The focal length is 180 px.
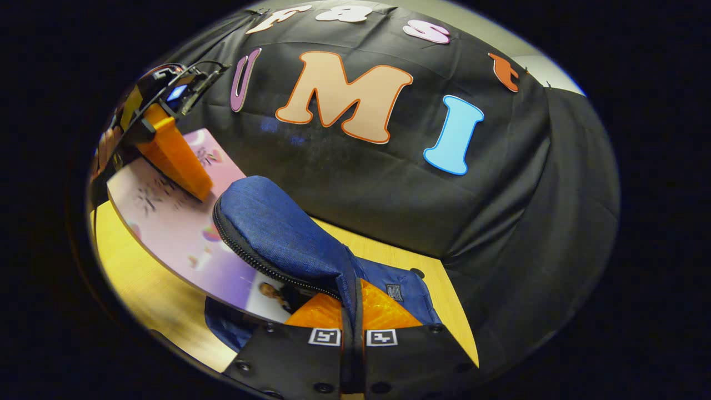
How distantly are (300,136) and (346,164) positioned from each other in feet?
0.60

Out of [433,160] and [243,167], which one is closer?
[433,160]

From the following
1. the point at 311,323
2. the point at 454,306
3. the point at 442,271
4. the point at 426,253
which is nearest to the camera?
the point at 311,323

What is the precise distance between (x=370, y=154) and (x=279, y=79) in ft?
1.44

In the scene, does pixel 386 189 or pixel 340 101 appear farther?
pixel 386 189

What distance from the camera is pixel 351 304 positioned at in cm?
9.0

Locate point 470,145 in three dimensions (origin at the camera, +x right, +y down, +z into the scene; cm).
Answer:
(38.1, -22.4, 47.6)

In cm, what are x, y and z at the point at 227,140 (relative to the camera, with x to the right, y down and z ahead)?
(-51.8, -29.5, 53.8)

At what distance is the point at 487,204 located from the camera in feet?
1.77

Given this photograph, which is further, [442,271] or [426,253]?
[426,253]

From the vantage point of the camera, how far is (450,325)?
30.3 cm

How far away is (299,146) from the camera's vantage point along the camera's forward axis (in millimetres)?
525

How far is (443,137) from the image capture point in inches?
18.71

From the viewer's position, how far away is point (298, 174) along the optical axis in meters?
0.56

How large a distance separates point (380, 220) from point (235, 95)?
0.78 metres

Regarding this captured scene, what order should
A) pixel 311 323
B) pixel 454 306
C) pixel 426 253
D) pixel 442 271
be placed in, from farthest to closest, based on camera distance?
pixel 426 253, pixel 442 271, pixel 454 306, pixel 311 323

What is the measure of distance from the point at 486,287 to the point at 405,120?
0.87 meters

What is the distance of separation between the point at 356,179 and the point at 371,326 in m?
0.50

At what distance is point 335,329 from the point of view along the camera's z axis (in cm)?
6.6

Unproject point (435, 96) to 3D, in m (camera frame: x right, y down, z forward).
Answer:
(0.250, -0.386, 0.423)

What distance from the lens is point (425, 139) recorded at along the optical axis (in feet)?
1.58

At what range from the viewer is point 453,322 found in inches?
12.44

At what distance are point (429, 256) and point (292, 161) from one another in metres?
0.65
